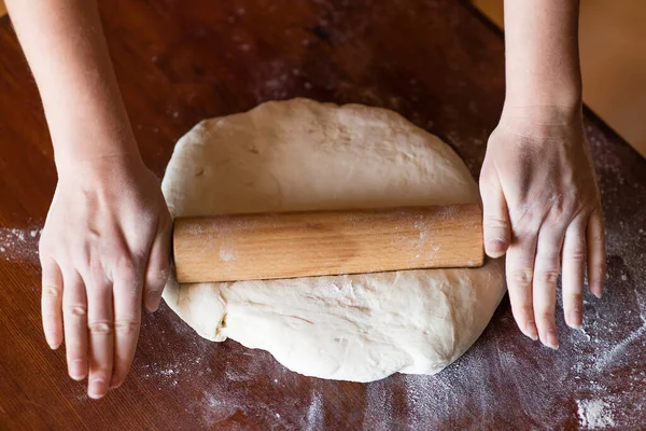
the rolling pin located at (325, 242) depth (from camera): 74.5 centimetres
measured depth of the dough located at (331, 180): 81.5 centimetres
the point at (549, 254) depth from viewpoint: 74.3 centimetres
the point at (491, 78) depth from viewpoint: 94.9 centimetres
